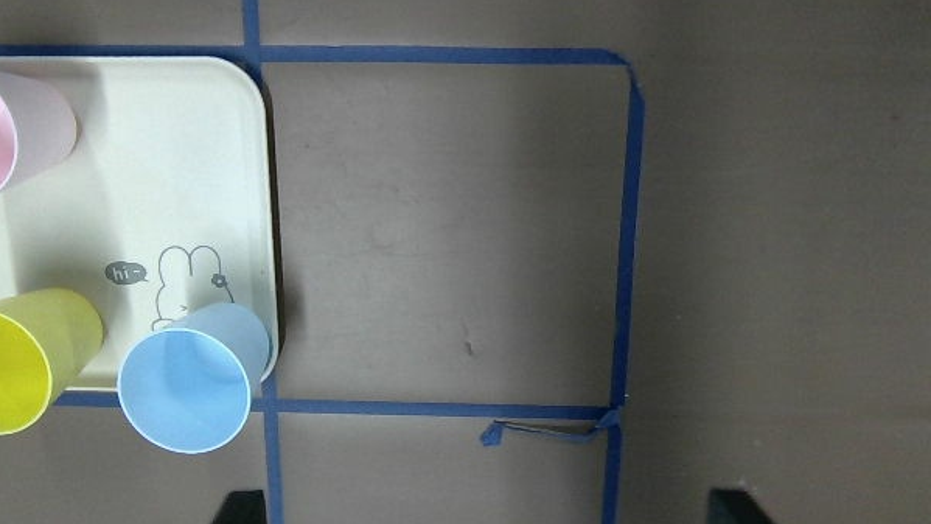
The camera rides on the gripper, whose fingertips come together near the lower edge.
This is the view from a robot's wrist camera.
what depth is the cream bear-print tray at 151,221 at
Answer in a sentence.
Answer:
Along the camera's viewing axis, the cream bear-print tray at 151,221 is 46.8 cm out.
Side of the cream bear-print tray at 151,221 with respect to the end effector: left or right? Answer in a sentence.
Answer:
Relative to the gripper, the cream bear-print tray at 151,221 is on the left.
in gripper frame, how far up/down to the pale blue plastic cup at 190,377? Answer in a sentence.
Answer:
The TCP, moving up or down in the gripper's own frame to center on the pale blue plastic cup at 190,377, needs to go 5.8 cm down.
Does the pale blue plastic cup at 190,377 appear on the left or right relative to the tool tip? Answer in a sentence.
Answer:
Compared with the jaws, the pale blue plastic cup at 190,377 is off to the left.
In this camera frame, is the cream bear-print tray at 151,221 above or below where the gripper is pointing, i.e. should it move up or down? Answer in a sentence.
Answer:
In the wrist camera image, pointing straight at the cream bear-print tray at 151,221 requires the gripper to move up.
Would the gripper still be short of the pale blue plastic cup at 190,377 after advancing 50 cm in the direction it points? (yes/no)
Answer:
no
